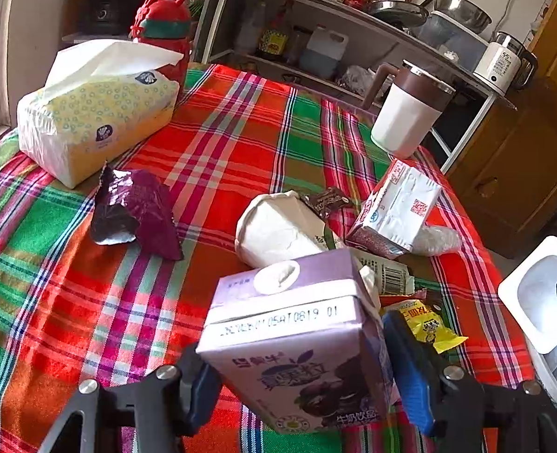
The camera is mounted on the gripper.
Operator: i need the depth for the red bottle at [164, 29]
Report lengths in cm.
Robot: 23.5
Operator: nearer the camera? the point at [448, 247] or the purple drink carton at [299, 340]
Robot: purple drink carton at [299, 340]
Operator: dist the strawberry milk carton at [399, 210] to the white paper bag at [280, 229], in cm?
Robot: 7.1
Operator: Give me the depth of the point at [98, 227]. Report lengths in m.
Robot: 0.139
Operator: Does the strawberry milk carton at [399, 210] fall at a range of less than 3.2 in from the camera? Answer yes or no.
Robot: no
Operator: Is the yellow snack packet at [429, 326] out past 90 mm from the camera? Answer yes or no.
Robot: yes
